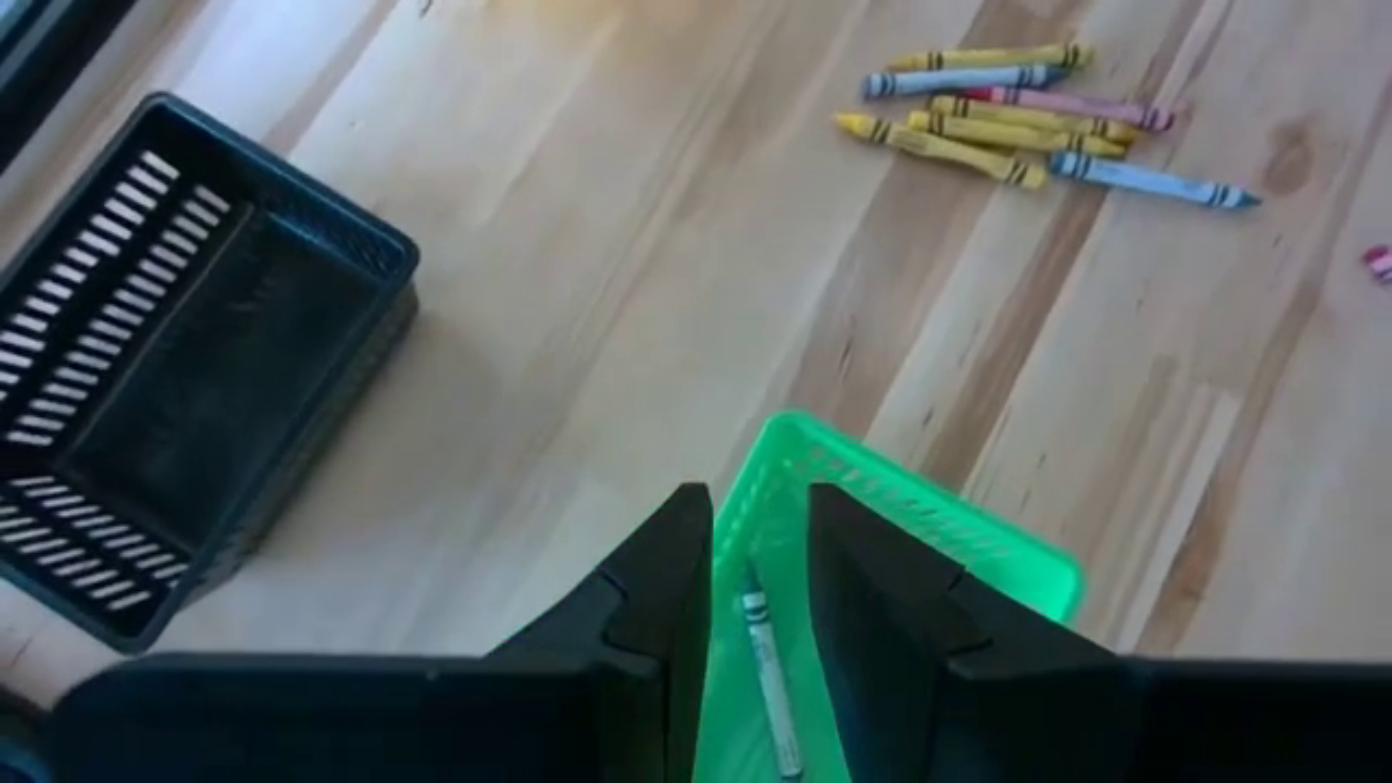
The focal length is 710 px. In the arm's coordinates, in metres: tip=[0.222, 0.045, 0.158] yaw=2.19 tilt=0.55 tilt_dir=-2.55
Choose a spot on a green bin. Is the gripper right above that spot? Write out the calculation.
Green bin: pixel (805, 455)
Where the gripper would land: (720, 533)
Offset right in the image: about 0.029 m
Offset up in the image: about 0.026 m
Image right, in the arm's axes = (cos(yaw), sin(yaw)) = (cos(2.19), sin(2.19)) = (-0.580, 0.814)
Image up, in the arm's axes = (-sin(yaw), cos(yaw)) = (-0.814, -0.580)
Move = offset right * image right + offset up * image up = 0.029 * (-0.580, 0.814) + 0.026 * (-0.814, -0.580) = (-0.038, 0.009) m
New position = tip + move = (0.222, 0.045) + (-0.038, 0.009) = (0.184, 0.054) m
Length of the move = sqrt((-0.038)^2 + 0.009^2) = 0.039 m
Lined up (within 0.02 m)? 0.039 >= 0.02, so no
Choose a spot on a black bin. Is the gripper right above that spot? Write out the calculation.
Black bin: pixel (209, 294)
Where the gripper would land: (720, 533)
Offset right in the image: about -0.206 m
Offset up in the image: about 0.094 m
Image right, in the arm's axes = (cos(yaw), sin(yaw)) = (cos(2.19), sin(2.19)) = (-0.580, 0.814)
Image up, in the arm's axes = (-sin(yaw), cos(yaw)) = (-0.814, -0.580)
Move = offset right * image right + offset up * image up = -0.206 * (-0.580, 0.814) + 0.094 * (-0.814, -0.580) = (0.043, -0.222) m
New position = tip + move = (0.222, 0.045) + (0.043, -0.222) = (0.265, -0.177) m
Length of the move = sqrt(0.043^2 + (-0.222)^2) = 0.226 m
Lined up (within 0.02 m)? 0.226 >= 0.02, so no
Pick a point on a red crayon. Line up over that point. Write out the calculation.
Red crayon: pixel (1138, 116)
Where the gripper would land: (720, 533)
Offset right in the image: about 0.184 m
Offset up in the image: about 0.179 m
Image right, in the arm's axes = (cos(yaw), sin(yaw)) = (cos(2.19), sin(2.19)) = (-0.580, 0.814)
Image up, in the arm's axes = (-sin(yaw), cos(yaw)) = (-0.814, -0.580)
Move = offset right * image right + offset up * image up = 0.184 * (-0.580, 0.814) + 0.179 * (-0.814, -0.580) = (-0.252, 0.046) m
New position = tip + move = (0.222, 0.045) + (-0.252, 0.046) = (-0.030, 0.091) m
Length of the move = sqrt((-0.252)^2 + 0.046^2) = 0.256 m
Lined up to begin with (within 0.02 m)? 0.256 >= 0.02, so no
